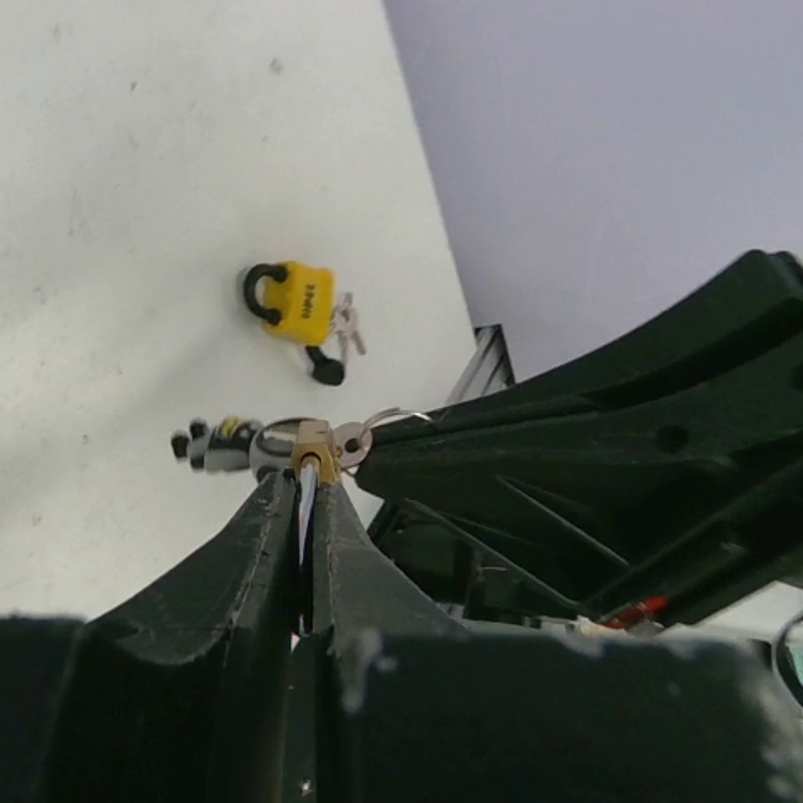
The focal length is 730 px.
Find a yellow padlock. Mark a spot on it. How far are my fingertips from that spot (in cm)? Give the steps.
Where the fingertips would meet: at (305, 493), depth: about 14.9 cm
Yellow padlock: at (288, 288), depth: about 44.0 cm
Forward = object depth - fingertip depth = 44.0 - 14.9 = 29.1 cm
Right of the fingertips: about -2.0 cm
Down from the fingertips: about -9.1 cm
Total distance = sqrt(forward^2 + right^2 + down^2) = sqrt(29.1^2 + (-2.0)^2 + (-9.1)^2) = 30.6 cm
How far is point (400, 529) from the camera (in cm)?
54.7
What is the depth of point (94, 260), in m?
0.35
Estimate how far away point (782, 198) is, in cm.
59.4
